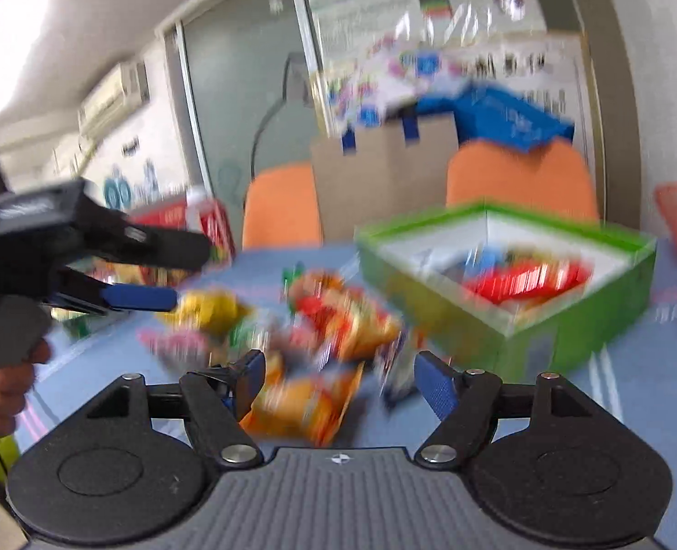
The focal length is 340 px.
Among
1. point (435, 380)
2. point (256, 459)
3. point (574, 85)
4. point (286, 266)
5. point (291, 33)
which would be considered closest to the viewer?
point (256, 459)

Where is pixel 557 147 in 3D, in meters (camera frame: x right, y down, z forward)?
(0.476, -0.276, 0.582)

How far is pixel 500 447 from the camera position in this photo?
52 mm

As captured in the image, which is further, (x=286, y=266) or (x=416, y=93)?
(x=416, y=93)

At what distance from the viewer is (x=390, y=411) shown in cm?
21.6

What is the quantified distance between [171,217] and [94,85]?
1761 millimetres

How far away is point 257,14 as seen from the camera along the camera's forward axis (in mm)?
1000

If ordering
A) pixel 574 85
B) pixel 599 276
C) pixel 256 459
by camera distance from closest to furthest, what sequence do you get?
pixel 256 459
pixel 599 276
pixel 574 85

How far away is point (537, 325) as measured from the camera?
16.3 cm

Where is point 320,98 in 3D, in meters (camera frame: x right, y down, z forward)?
(-0.062, -0.601, 1.037)

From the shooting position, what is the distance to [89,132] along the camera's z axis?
157.6 centimetres

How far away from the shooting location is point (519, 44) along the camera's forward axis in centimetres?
70.8

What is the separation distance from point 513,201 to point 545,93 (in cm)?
45.1

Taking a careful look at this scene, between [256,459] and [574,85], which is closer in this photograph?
[256,459]

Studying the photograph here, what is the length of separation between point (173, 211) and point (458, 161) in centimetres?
60.1

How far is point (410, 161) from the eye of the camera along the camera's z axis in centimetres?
81.1

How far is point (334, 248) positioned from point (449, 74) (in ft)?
1.98

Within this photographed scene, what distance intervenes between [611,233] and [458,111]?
0.57 metres

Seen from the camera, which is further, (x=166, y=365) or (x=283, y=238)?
(x=283, y=238)

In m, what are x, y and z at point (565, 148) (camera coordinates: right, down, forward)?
(0.494, -0.274, 0.574)

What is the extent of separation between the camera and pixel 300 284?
13.90 inches

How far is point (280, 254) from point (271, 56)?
933 millimetres

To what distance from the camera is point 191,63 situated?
122.1 centimetres
